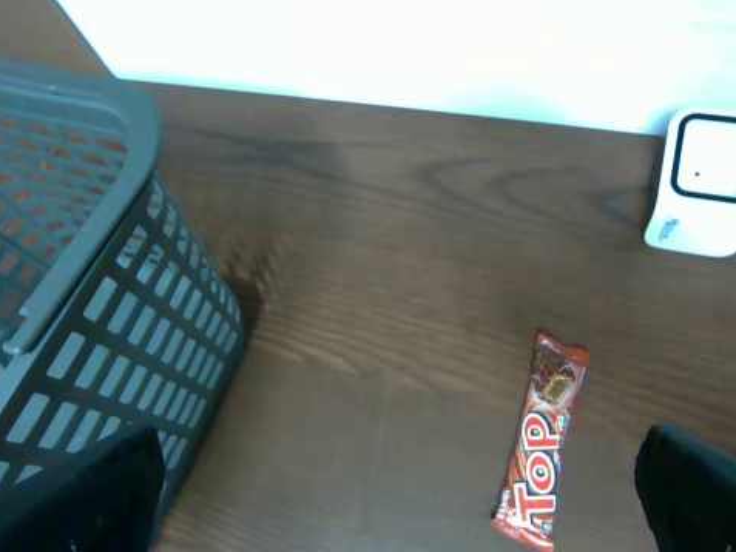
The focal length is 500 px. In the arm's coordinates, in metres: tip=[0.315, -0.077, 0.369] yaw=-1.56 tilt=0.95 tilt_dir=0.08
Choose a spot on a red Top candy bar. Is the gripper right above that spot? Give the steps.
Red Top candy bar: at (526, 504)
Going straight down, the gripper lands at: (435, 521)
Offset right in the picture ≈ 0.076 m
Offset up in the picture ≈ 0.012 m
Picture right, in the arm's axes = (cos(yaw), sin(yaw)) = (cos(-1.56), sin(-1.56)) = (0.011, -1.000)
Picture up, in the arm's axes = (-sin(yaw), cos(yaw)) = (1.000, 0.011)
Move = offset right × picture right + offset up × picture up = 0.076 × (0.011, -1.000) + 0.012 × (1.000, 0.011) = (0.013, -0.076) m
Target = tip + move = (0.315, -0.077) + (0.013, -0.076) = (0.328, -0.153) m
Length of the move = √(0.013² + (-0.076)²) = 0.077 m
Lined up (within 0.02 m)? 0.077 ≥ 0.02, so no
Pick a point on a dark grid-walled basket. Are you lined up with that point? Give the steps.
Dark grid-walled basket: at (71, 315)
Going straight down, the gripper lands at: (435, 521)
Offset right in the picture ≈ -0.183 m
Offset up in the picture ≈ 0.089 m
Picture right, in the arm's axes = (cos(yaw), sin(yaw)) = (cos(-1.56), sin(-1.56)) = (0.011, -1.000)
Picture up, in the arm's axes = (-sin(yaw), cos(yaw)) = (1.000, 0.011)
Move = offset right × picture right + offset up × picture up = -0.183 × (0.011, -1.000) + 0.089 × (1.000, 0.011) = (0.087, 0.184) m
Target = tip + move = (0.315, -0.077) + (0.087, 0.184) = (0.402, 0.107) m
Length of the move = √(0.087² + 0.184²) = 0.204 m
Lined up (within 0.02 m)? 0.204 ≥ 0.02, so no
